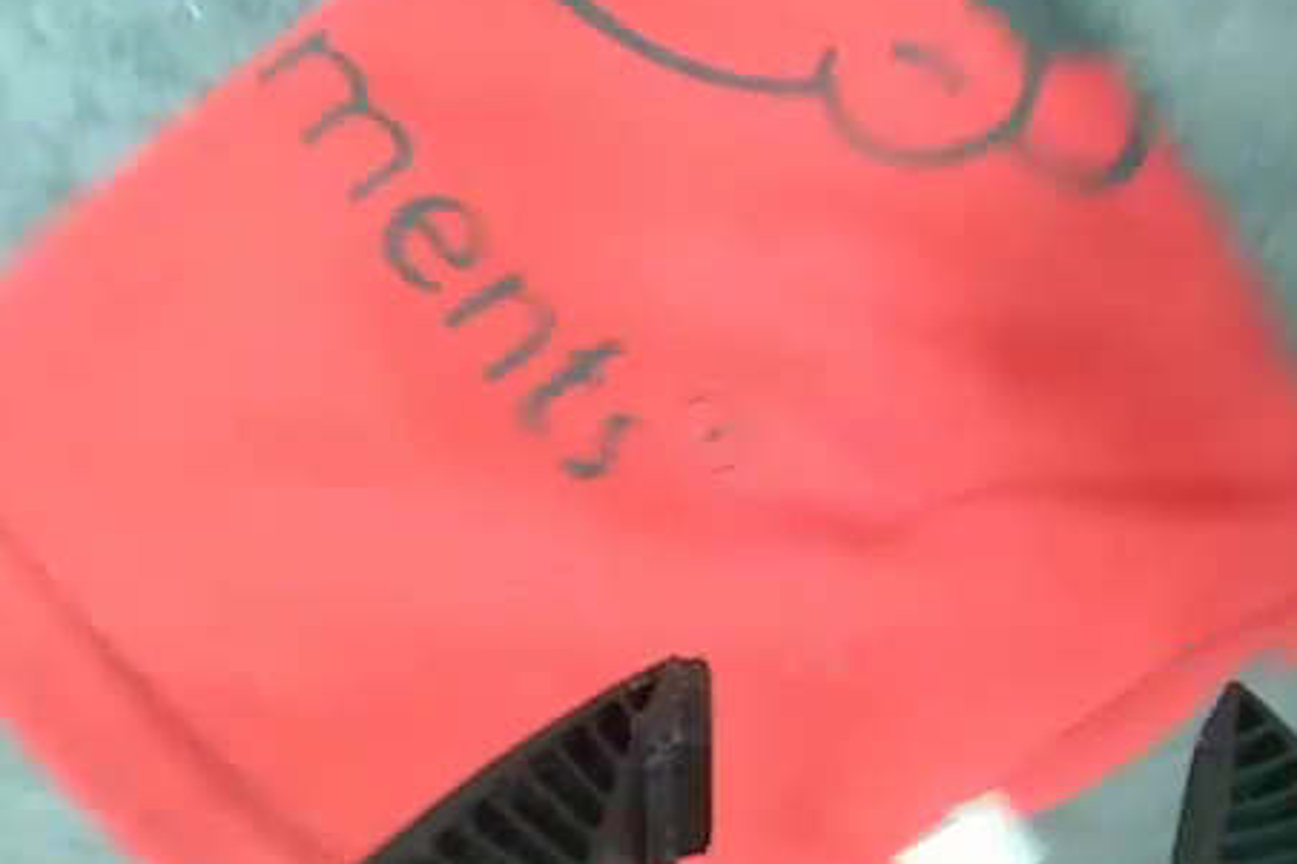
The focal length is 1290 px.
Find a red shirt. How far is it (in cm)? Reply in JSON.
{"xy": [670, 374], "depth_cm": 19.6}
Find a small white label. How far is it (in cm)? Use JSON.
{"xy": [968, 859], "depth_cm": 21.9}
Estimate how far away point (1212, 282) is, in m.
0.195
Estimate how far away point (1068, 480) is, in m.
0.201
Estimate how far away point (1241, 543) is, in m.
0.204
